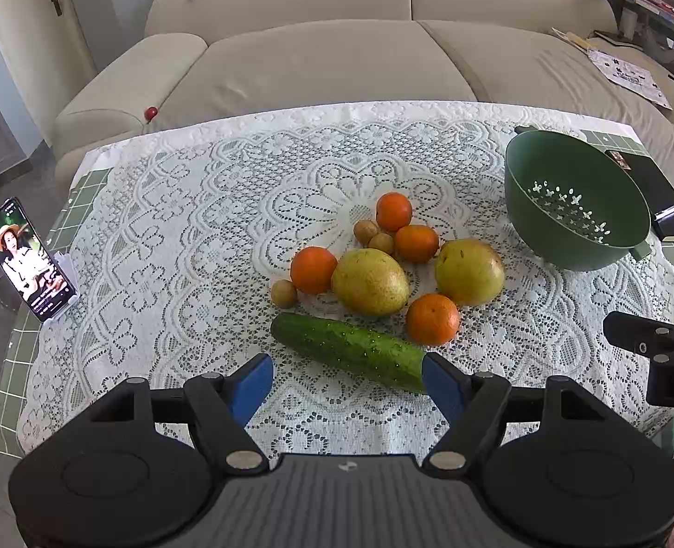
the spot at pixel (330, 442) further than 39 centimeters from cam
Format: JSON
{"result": false}
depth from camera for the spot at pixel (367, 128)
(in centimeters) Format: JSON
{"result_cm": 51.0}
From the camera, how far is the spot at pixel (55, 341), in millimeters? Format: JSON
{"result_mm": 334}
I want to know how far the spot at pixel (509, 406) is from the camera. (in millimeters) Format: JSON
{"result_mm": 86}
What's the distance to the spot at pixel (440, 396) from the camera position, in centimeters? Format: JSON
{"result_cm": 11.5}
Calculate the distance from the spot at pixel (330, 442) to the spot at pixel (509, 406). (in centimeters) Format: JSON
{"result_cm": 21.2}
